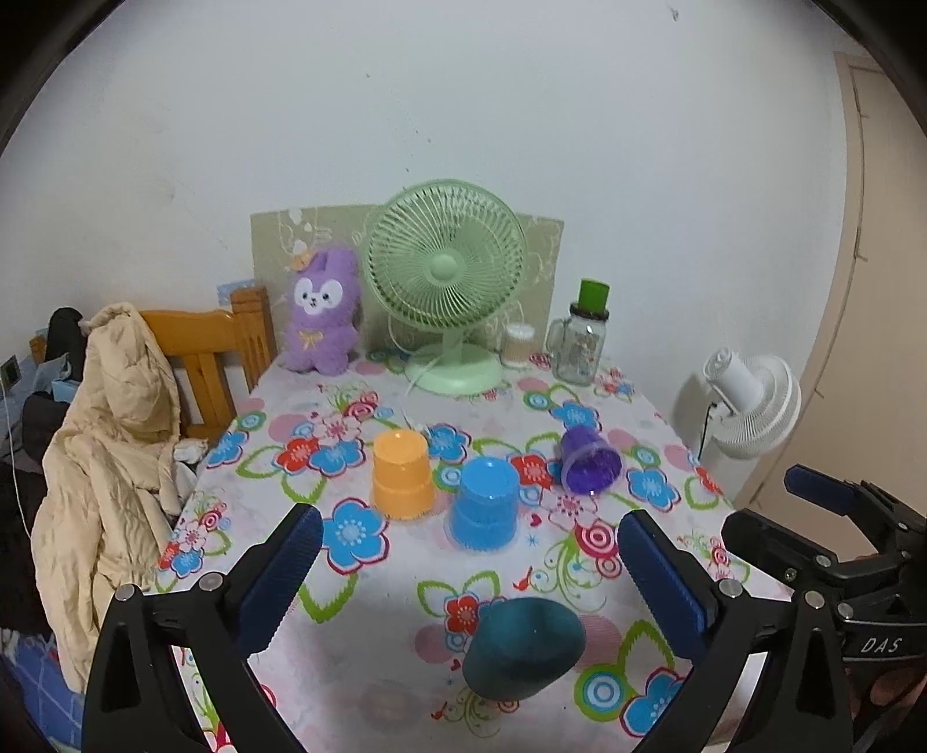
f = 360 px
Q: Hey, can you tell me whether the blue cup @ (485, 502) is closer to the camera or farther from it than the white fan @ (753, 406)?
A: Closer
Q: Is the width of the blue cup @ (485, 502) over 9 cm?
A: No
Q: Look at the teal cup @ (524, 649). Is the blue cup @ (485, 502) closer to the camera than that, or farther?
A: Farther
Q: If we moved the purple plush toy instead of the camera, which way sideways would it need to go to be horizontally centred in the photo?
A: Right
Q: If the orange cup @ (402, 474) were slid to the small jar, which way would it move in the image, down or up?
A: Up
Q: If the green lid @ (594, 295) marks the destination, how far should the small jar @ (518, 346) travel left/right, up/down and forward/back as the camera sees it? (in centimeters)
A: Right 12.0 cm, up 7.7 cm, back 9.2 cm
